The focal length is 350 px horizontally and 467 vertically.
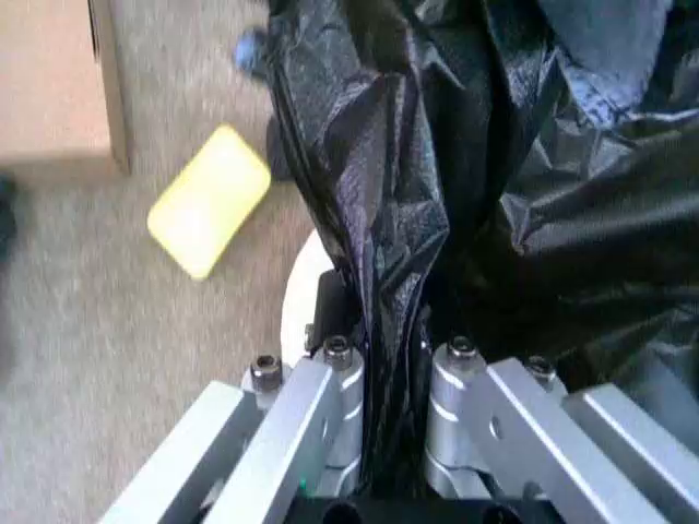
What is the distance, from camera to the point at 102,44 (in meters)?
0.319

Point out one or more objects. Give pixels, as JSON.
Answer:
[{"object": "garbage bag", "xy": [378, 251]}]

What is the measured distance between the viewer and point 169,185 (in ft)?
1.195

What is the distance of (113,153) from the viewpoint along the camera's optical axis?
309 millimetres

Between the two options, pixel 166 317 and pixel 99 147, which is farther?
pixel 166 317

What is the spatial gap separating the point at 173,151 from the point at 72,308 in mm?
146

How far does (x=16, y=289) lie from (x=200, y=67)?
23.7 centimetres

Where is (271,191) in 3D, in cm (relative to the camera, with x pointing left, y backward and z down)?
(8.5, -39.9, -6.2)

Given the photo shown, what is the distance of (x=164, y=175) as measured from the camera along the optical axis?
0.364m

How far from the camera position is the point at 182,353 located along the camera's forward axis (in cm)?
35.0

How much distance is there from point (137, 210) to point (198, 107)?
0.105 metres

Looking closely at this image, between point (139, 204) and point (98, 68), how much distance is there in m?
0.096

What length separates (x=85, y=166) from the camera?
31.1 cm

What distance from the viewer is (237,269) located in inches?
14.85

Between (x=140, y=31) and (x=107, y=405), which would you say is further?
(x=140, y=31)

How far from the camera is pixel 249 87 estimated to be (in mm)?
406

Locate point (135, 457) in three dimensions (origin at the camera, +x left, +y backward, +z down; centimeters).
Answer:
(19.6, -32.6, 13.4)
